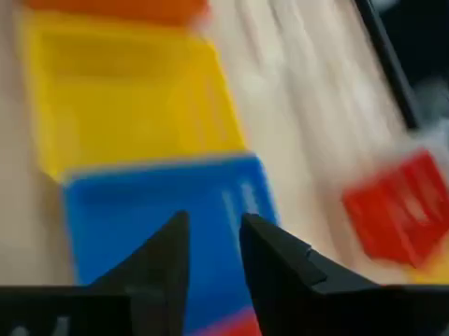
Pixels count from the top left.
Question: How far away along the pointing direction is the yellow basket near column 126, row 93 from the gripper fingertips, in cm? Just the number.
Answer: 18.9

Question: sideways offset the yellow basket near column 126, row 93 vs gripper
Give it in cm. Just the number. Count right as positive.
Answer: -6.9

